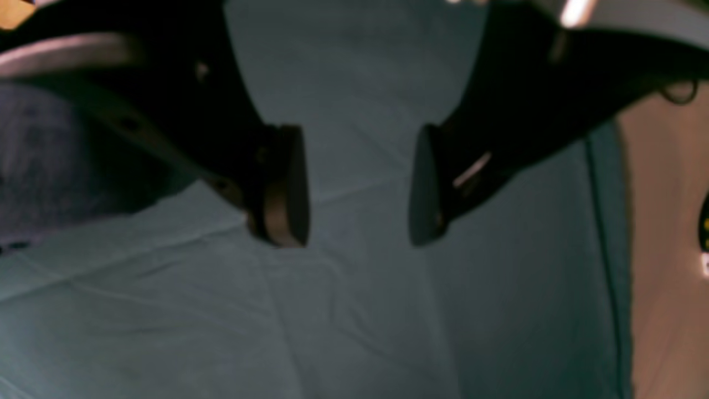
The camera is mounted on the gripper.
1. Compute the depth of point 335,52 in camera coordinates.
217 millimetres
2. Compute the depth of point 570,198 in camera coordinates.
248 millimetres
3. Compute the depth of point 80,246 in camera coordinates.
223 millimetres
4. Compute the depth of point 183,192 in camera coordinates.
223 millimetres
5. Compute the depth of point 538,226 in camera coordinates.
250 millimetres
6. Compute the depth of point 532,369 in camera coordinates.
271 millimetres
